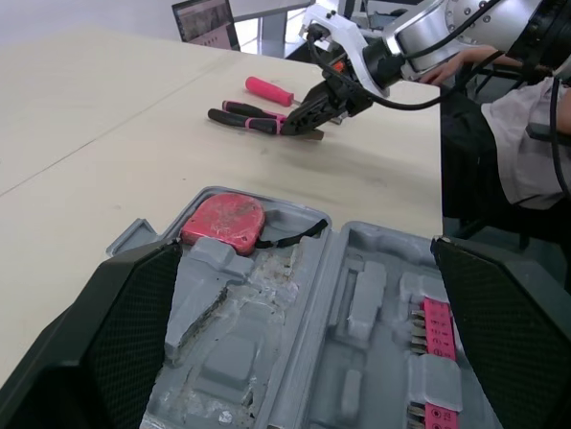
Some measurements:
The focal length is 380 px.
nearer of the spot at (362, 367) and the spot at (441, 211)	The spot at (362, 367)
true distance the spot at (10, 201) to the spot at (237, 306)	10 inches
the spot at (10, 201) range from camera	13 inches
